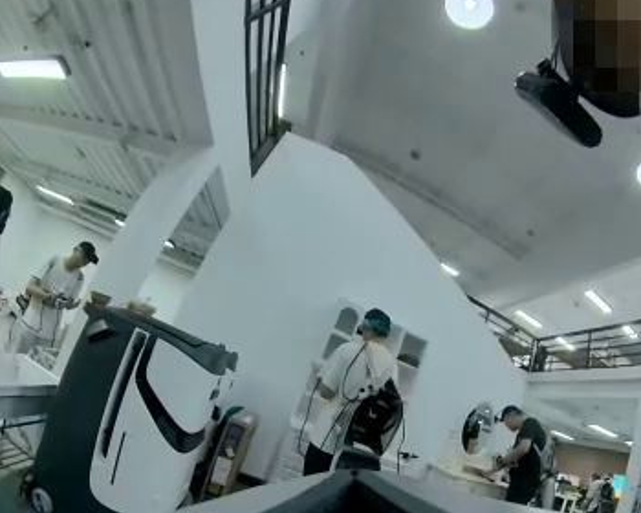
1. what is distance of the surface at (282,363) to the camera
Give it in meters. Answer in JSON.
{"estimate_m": 2.22}
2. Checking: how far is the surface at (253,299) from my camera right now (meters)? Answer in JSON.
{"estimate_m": 2.44}
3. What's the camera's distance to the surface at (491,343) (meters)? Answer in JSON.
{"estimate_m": 2.72}
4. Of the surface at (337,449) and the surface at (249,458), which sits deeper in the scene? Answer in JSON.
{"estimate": "surface at (249,458)"}
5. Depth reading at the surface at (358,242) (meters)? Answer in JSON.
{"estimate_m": 2.84}
